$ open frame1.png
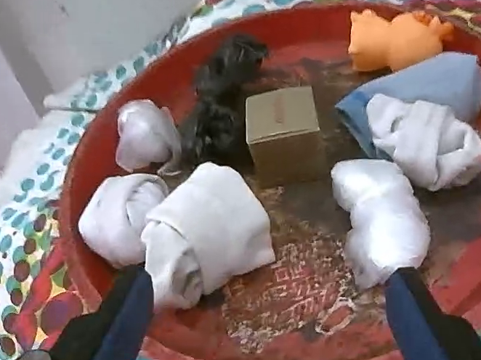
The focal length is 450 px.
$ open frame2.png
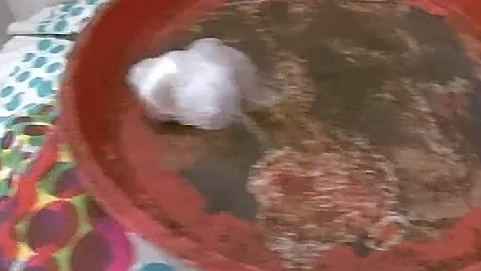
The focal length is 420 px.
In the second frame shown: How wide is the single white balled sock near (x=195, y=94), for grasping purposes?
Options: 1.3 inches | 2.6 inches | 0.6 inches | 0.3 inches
2.6 inches
